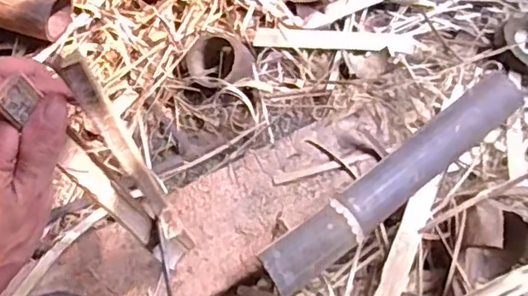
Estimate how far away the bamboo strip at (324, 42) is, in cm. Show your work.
Edge pixels: (254, 37), (415, 44)
Physical size ≈ 22.3 cm
Size in pixels = sqrt((415 - 254)^2 + (44 - 37)^2) = 161 px
Focal length ≈ 580 px
Depth = focal length * physical size / size in pixels = 580 * 22.3 / 161 = 80.3 cm
